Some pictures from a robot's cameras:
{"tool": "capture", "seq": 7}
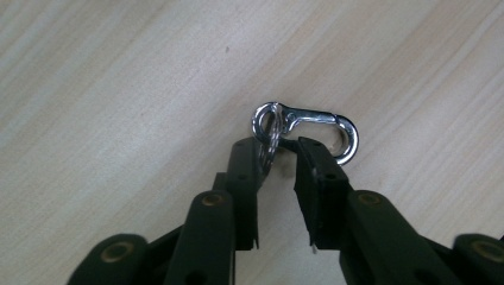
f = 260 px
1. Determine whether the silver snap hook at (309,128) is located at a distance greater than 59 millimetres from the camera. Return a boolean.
true
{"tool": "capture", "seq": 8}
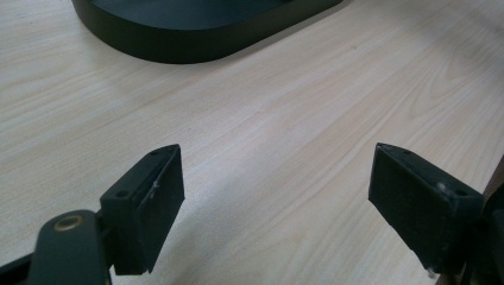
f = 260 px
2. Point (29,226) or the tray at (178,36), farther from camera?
the tray at (178,36)
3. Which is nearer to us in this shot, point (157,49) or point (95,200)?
point (95,200)
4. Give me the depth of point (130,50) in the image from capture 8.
~175 millimetres
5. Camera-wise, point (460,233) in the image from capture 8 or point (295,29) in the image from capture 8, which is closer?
point (460,233) in the image from capture 8
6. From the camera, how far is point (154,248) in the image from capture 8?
~73 millimetres
